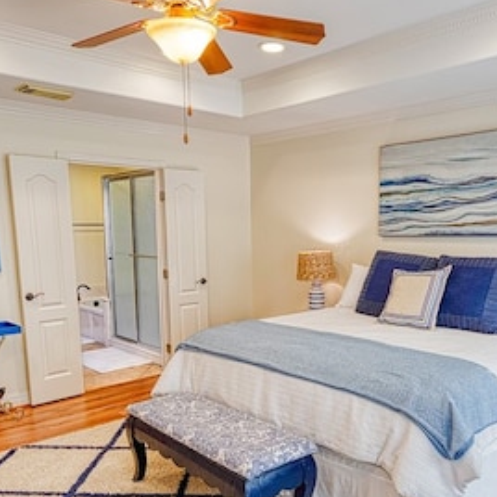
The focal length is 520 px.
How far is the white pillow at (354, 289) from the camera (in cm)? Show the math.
Endpoints: (361, 264), (345, 308)
Actual size ≈ 38.0 cm
Size in the image = √((361 − 345)² + (308 − 264)²) = 47 px
Depth = focal length × actual size / size in the image = 520 × 38.0 / 47 = 420.4 cm
